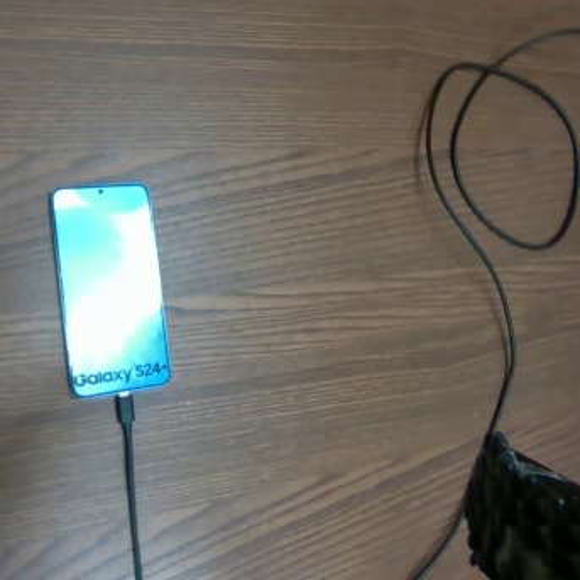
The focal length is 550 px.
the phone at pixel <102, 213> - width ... 75 mm.
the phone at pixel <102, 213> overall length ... 155 mm.
